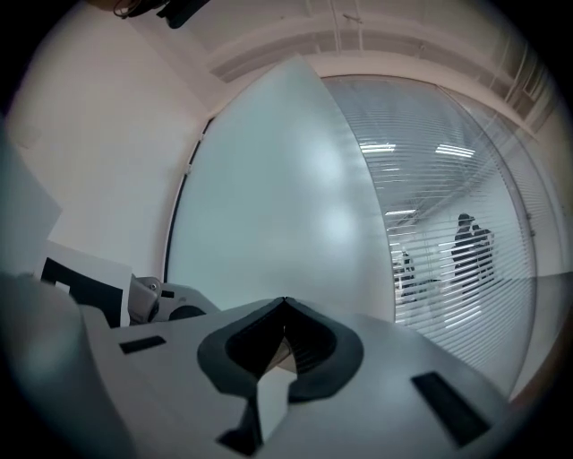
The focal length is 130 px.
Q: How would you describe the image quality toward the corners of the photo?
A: The corners are darkened and the view is curved by a wide-angle lens.
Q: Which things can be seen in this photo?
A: The photo shows a grey and black gripper, a pale smooth panel, a white wall, a window with horizontal blinds, and dark figures beyond the blinds.
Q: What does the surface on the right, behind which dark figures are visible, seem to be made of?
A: It seems to be made of glass, with slatted blinds across it.
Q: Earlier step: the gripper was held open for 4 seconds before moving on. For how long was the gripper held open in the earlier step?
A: 4 seconds
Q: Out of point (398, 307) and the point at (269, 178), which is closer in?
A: Point (398, 307)
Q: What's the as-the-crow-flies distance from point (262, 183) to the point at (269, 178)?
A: 34 millimeters
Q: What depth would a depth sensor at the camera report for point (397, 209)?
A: 330 millimeters
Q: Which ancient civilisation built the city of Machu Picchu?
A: The Inca civilisation
